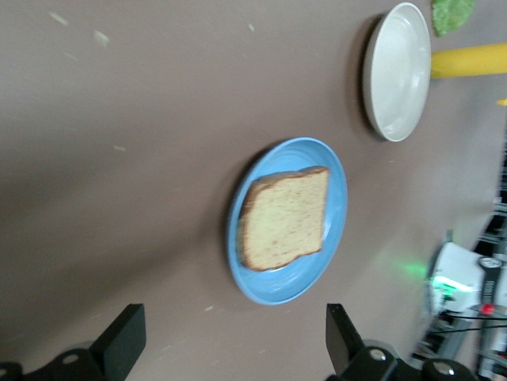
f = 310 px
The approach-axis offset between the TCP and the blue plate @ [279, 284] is 22 centimeters.
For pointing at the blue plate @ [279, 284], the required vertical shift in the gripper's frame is down.
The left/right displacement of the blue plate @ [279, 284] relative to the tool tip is 4 centimeters right.
